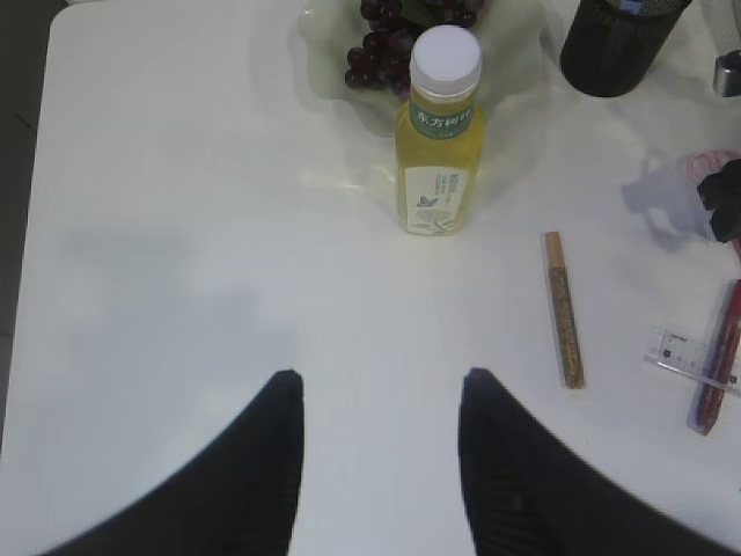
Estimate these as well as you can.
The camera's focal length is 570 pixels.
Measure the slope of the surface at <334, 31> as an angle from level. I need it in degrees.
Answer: Approximately 48 deg.
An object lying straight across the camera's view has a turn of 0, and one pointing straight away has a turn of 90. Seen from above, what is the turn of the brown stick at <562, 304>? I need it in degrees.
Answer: Approximately 88 deg.
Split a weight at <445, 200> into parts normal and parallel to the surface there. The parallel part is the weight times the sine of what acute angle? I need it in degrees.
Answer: Approximately 90 deg.
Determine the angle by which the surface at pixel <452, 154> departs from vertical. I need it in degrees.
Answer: Approximately 26 deg.
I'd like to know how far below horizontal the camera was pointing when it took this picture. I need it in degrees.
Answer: Approximately 72 deg.
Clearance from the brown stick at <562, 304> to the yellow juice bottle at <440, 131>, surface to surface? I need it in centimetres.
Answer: Approximately 7.3 centimeters.
